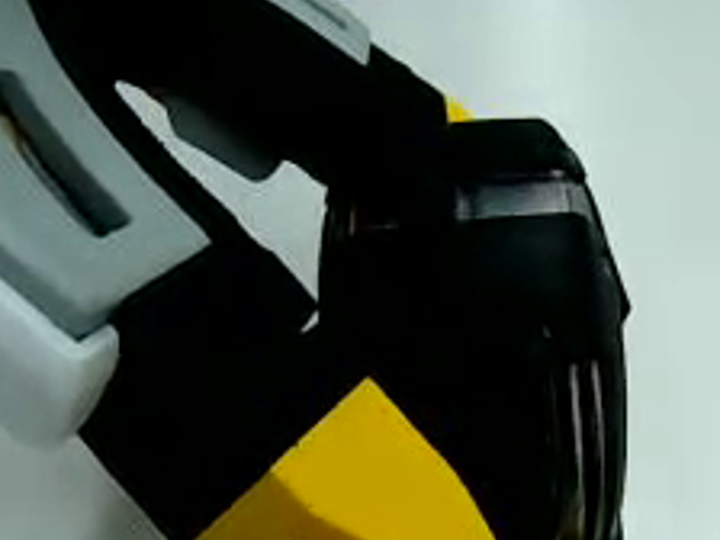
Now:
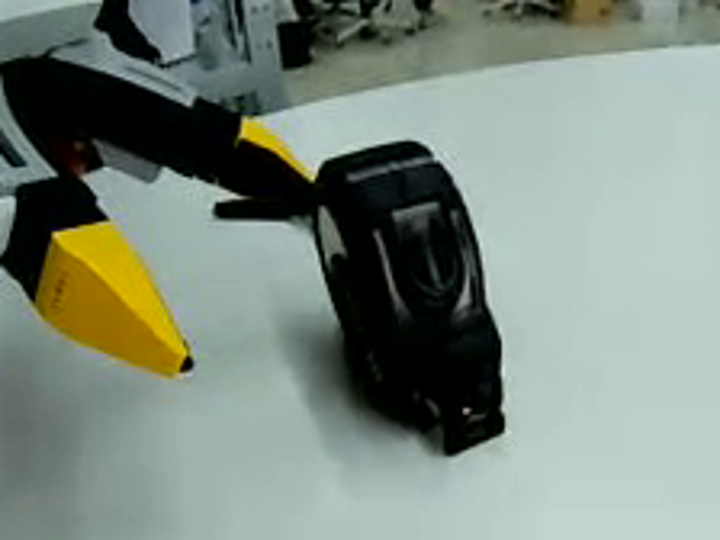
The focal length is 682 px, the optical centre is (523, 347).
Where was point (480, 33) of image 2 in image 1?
out of view
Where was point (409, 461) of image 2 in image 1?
out of view
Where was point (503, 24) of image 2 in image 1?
out of view
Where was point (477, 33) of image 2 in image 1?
out of view
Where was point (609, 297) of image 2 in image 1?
out of view
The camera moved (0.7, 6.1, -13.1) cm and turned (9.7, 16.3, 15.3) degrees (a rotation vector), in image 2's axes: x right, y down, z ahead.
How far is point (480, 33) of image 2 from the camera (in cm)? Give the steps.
Match in image 1: out of view, so can't triangulate
Depth ≈ 404.5 cm
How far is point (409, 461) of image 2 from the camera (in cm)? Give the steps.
Match in image 1: out of view, so can't triangulate
Depth ≈ 22.8 cm
